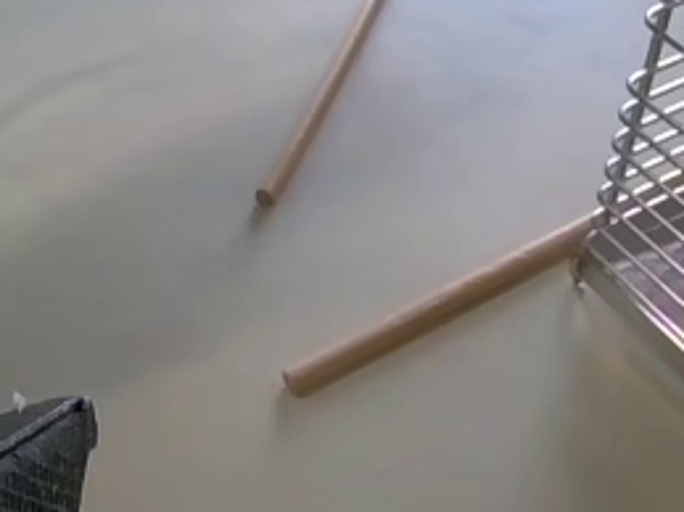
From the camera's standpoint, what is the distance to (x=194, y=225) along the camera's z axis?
1.233 ft

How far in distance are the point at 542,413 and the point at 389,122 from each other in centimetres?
14.6

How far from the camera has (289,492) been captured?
0.298 meters

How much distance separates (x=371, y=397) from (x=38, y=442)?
9.47 inches

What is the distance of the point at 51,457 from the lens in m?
0.091

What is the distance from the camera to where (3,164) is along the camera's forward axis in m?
0.396

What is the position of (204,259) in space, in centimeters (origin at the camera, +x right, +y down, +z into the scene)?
(-4.8, 0.2, 36.4)

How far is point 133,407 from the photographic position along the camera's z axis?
1.043ft

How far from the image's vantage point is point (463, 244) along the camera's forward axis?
375 millimetres

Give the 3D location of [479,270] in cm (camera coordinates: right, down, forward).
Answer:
(4.7, 0.6, 35.9)

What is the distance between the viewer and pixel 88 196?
385 mm

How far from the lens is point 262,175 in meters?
0.396

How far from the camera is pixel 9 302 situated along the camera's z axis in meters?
0.348

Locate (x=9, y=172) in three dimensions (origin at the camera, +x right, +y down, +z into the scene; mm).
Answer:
(-125, -31, 393)

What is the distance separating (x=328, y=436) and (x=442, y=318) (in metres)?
0.061
